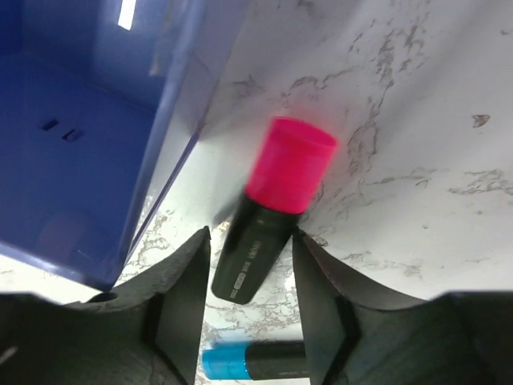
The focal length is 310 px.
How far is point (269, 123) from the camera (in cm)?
12.2
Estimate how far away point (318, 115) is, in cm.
11.7
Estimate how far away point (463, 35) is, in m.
0.096
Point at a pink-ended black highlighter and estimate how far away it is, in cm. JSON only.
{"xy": [296, 154], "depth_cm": 11.1}
